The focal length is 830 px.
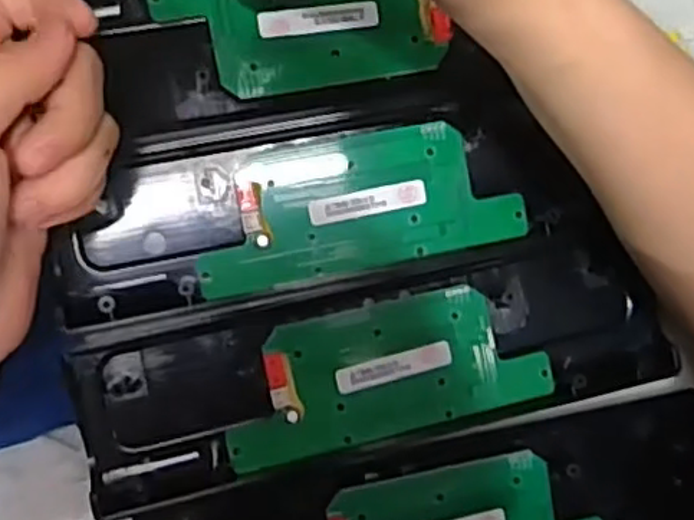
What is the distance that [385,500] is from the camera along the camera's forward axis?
13.38 inches

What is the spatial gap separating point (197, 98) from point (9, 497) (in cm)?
17.7

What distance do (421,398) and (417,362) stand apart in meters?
0.015

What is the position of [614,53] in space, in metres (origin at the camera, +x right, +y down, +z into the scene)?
(0.075, -0.058, 0.233)

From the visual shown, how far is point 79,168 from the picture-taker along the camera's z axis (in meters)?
0.268

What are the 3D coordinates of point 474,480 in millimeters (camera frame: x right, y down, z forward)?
(54, 93, 346)

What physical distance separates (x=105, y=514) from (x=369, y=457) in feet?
0.350

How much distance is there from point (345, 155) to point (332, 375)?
9.1cm

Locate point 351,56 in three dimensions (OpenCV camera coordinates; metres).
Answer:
(0.002, -0.084, 0.341)

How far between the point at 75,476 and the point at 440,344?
158 mm

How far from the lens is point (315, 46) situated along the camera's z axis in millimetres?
339

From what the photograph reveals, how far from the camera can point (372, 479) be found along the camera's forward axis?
0.350 meters

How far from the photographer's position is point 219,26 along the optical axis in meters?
0.331

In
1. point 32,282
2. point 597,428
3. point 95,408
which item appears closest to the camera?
point 32,282

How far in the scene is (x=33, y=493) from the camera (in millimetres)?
329

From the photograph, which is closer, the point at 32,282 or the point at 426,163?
the point at 32,282

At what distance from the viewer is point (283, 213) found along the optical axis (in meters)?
0.335

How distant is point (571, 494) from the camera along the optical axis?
1.187 ft

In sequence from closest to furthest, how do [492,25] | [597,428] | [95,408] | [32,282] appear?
[492,25] < [32,282] < [95,408] < [597,428]

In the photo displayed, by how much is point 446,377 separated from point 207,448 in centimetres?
10.2

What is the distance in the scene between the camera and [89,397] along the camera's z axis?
32.6 centimetres

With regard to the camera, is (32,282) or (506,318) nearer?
(32,282)

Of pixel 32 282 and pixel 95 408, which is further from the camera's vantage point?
pixel 95 408
